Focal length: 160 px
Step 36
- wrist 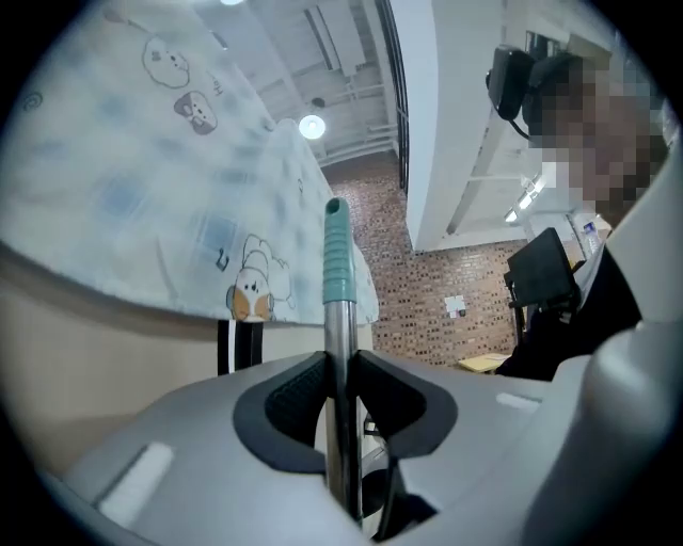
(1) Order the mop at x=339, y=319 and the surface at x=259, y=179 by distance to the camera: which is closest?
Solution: The mop at x=339, y=319.
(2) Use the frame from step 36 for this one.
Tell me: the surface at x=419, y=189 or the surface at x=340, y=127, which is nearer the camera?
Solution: The surface at x=419, y=189.
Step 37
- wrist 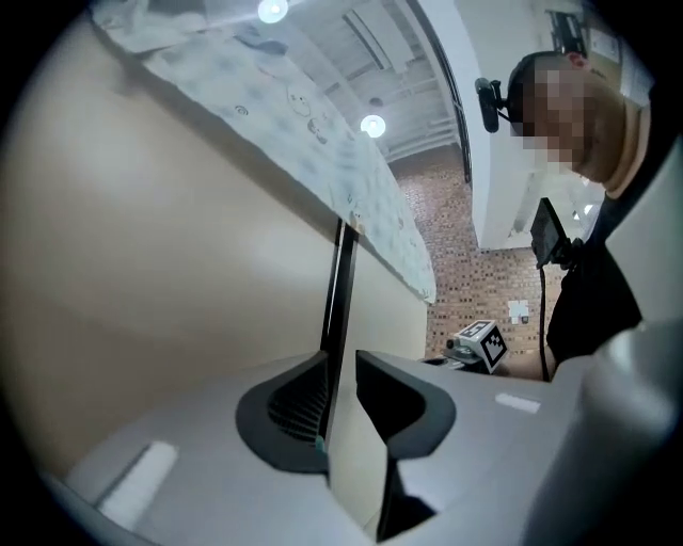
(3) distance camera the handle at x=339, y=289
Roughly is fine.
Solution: 281 millimeters.
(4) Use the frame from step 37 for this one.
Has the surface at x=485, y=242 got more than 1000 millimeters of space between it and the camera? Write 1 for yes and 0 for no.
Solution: 1
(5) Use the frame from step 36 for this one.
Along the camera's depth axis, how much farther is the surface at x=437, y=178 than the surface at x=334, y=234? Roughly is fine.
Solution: 1041 millimeters.
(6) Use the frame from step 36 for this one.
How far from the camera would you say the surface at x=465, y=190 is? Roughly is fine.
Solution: 1535 millimeters.
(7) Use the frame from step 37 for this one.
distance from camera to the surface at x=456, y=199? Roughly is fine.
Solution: 2494 millimeters.
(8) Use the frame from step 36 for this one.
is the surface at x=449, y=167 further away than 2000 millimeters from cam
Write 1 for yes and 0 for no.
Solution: 0
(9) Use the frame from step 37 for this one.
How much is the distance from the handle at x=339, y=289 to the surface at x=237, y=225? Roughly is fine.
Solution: 187 millimeters.
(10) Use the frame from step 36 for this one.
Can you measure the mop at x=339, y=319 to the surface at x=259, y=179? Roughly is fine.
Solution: 167 millimeters.
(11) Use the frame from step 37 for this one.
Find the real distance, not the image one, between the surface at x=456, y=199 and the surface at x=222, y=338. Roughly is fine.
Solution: 3566 millimeters.
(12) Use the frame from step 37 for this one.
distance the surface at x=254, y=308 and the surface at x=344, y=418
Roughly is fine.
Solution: 269 millimeters.
